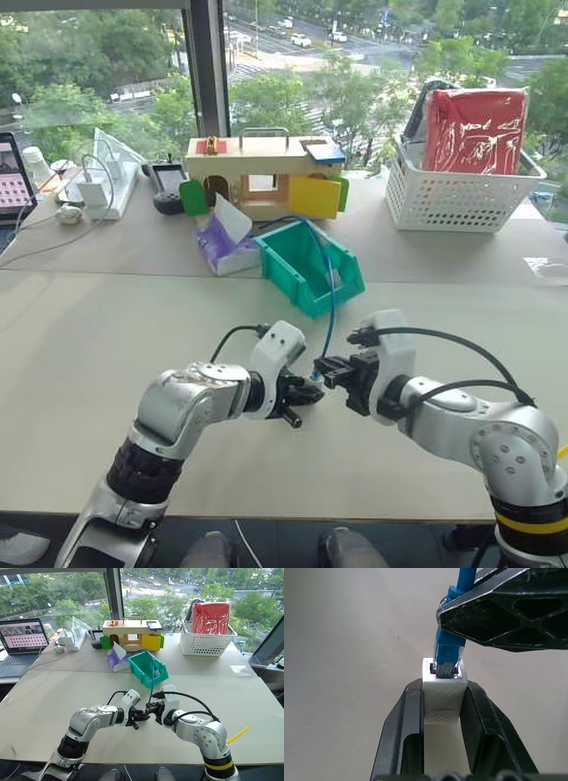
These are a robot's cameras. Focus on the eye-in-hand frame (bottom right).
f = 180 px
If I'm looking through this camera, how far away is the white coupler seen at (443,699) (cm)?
around 8.5 cm
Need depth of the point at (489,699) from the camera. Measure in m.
around 0.075 m
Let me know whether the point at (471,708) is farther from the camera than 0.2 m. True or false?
false
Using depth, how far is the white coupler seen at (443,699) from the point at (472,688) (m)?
around 0.015 m
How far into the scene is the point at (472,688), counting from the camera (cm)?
around 8.2 cm
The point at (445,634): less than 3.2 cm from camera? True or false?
false
